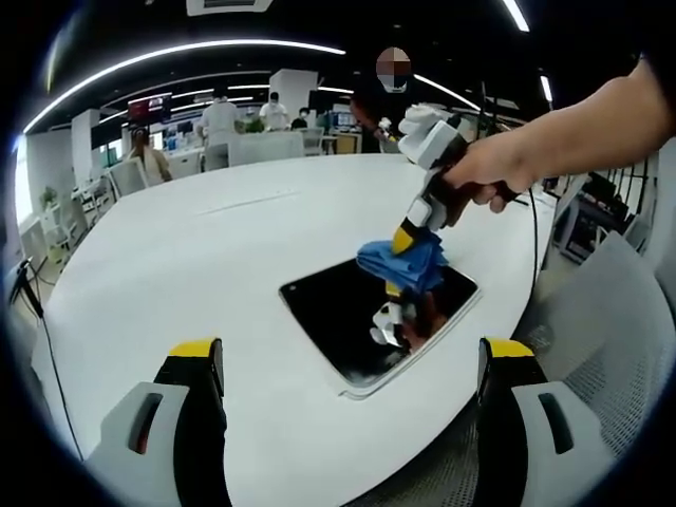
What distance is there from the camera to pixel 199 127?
5.828 ft

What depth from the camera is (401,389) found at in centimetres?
17.3

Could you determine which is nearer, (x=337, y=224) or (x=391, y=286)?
(x=391, y=286)

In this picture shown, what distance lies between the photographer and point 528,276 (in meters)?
0.322

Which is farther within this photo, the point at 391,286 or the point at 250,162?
the point at 250,162

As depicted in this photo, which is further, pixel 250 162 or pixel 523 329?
pixel 250 162

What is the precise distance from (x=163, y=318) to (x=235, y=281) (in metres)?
0.125

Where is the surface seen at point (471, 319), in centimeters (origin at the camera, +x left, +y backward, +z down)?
(-16.1, -24.5, 8.8)

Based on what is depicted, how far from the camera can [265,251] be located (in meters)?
0.366

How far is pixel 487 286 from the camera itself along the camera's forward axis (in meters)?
0.299

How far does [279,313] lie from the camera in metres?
0.252

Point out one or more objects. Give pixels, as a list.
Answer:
- single dark mirror (349,317)

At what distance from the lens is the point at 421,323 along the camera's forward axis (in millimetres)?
238

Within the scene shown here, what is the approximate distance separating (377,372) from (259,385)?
0.368 feet

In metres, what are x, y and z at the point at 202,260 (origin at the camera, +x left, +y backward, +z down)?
(0.252, -0.334, 0.016)

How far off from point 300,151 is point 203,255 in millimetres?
1107

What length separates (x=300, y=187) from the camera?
0.704 m

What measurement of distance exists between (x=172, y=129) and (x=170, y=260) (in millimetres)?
4975
